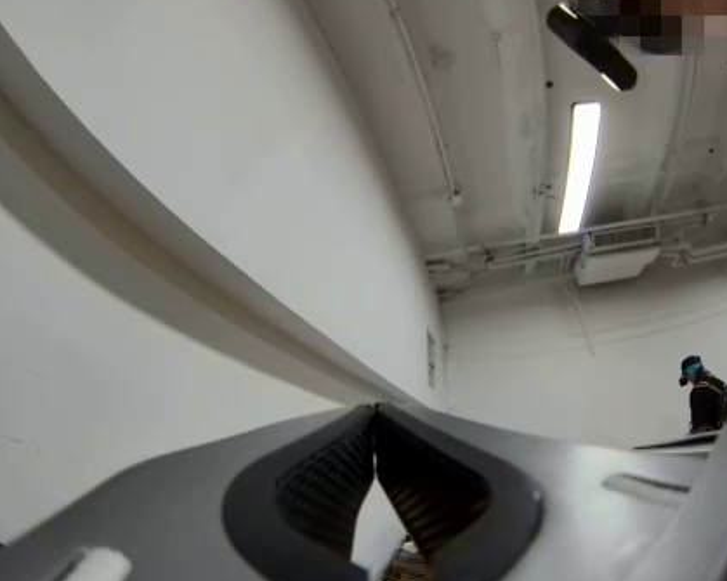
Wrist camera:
| the surface at (x=465, y=245) camera range (feet) | 9 |
| the surface at (x=559, y=311) camera distance (feet) | 9 |
| the surface at (x=439, y=45) depth estimate (feet) | 4 |
| the surface at (x=372, y=514) depth estimate (feet) | 4 |
